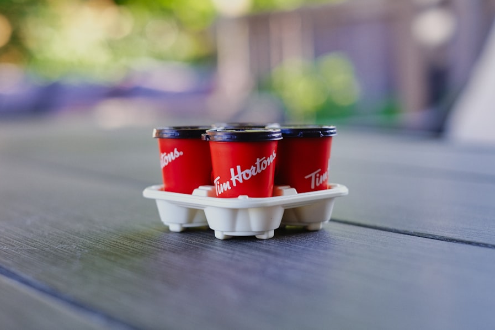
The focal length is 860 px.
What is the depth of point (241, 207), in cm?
29.1
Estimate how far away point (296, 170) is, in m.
0.31
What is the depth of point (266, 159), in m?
0.29
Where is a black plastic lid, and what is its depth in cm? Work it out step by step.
Pixel: (242, 134)
Endpoints: (202, 136), (281, 134)
Size in the image = sqrt((281 - 202)**2 + (136 - 134)**2) = 79 px
Physical size ~ 2.7 cm
Distance from the camera = focal length * physical size / size in the image = 860 * 2.7 / 79 = 29.4 cm
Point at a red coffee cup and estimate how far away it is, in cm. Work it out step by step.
Pixel: (243, 161)
Endpoints: (240, 128), (246, 195)
Size in the image = sqrt((246 - 240)**2 + (195 - 128)**2) = 67 px
Physical size ~ 2.3 cm
Distance from the camera = focal length * physical size / size in the image = 860 * 2.3 / 67 = 29.5 cm
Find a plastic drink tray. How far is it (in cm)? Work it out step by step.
Pixel: (245, 210)
Endpoints: (159, 210), (347, 192)
Size in the image = sqrt((347 - 159)**2 + (210 - 192)**2) = 189 px
Physical size ~ 6.7 cm
Distance from the camera = focal length * physical size / size in the image = 860 * 6.7 / 189 = 30.5 cm
